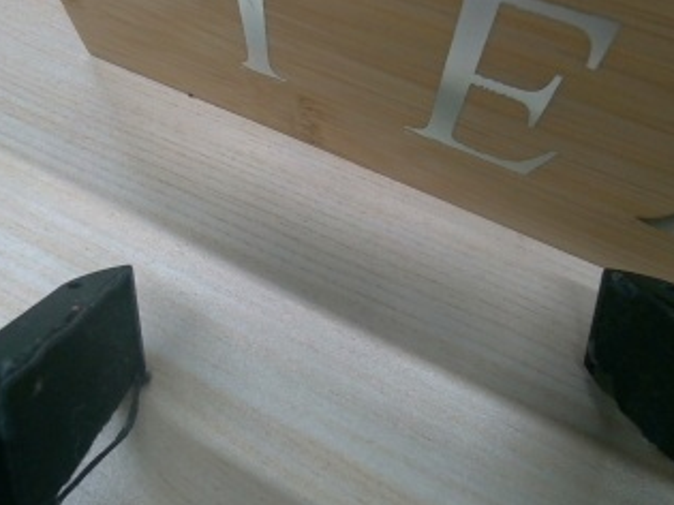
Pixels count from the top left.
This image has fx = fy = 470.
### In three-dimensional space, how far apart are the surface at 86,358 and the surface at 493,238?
Roughly 8.9 cm.

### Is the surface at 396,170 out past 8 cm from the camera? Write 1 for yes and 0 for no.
1

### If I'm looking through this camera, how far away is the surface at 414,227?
Roughly 11.3 cm.

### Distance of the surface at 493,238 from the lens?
Roughly 11.2 cm.

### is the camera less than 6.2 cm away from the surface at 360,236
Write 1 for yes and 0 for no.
0

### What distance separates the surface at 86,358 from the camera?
Roughly 6.6 cm.

